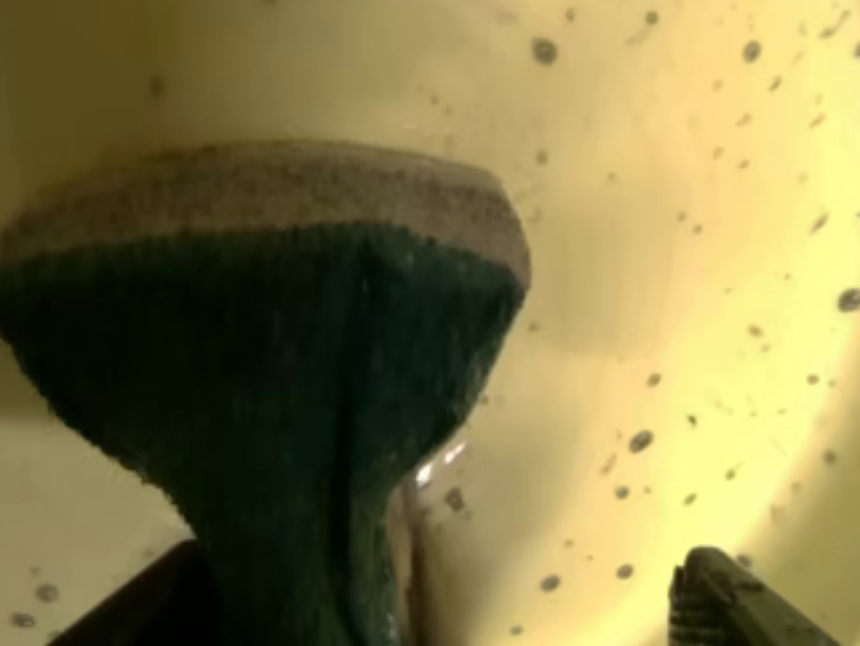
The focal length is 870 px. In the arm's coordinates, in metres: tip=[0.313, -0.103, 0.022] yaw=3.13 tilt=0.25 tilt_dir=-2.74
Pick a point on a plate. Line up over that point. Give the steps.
Plate: pixel (693, 9)
Where the gripper would land: (440, 586)
Gap right in the picture ~ 0.034 m
Gap up in the picture ~ 0.059 m
Picture right, in the arm's axes = (cos(yaw), sin(yaw)) = (cos(3.13), sin(3.13)) = (-1.000, 0.012)
Picture up, in the arm's axes = (-sin(yaw), cos(yaw)) = (-0.012, -1.000)
Move = gap right * picture right + gap up * picture up = 0.034 * (-1.000, 0.012) + 0.059 * (-0.012, -1.000) = (-0.035, -0.059) m
New position = tip + move = (0.313, -0.103) + (-0.035, -0.059) = (0.278, -0.162) m
Length of the move = sqrt((-0.035)**2 + (-0.059)**2) = 0.069 m
Lined up before the move (within 0.02 m)? 0.069 >= 0.02, so no
